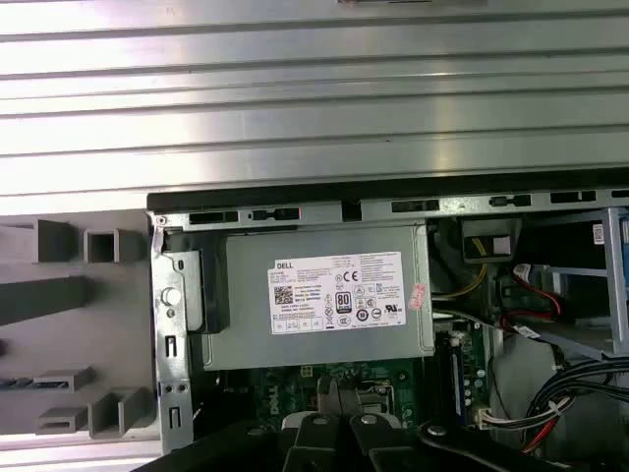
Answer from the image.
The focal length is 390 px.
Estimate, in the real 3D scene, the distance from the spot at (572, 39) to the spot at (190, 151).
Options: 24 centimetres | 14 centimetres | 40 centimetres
40 centimetres
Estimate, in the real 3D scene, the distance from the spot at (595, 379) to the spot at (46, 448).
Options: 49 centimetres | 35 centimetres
49 centimetres
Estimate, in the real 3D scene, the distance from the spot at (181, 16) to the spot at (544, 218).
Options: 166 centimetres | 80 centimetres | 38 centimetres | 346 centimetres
38 centimetres
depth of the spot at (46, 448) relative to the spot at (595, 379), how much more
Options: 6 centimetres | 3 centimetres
6 centimetres
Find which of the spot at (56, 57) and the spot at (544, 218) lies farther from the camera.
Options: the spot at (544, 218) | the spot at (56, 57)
the spot at (56, 57)
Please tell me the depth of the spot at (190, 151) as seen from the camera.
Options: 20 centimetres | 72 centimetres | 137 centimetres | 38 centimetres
38 centimetres
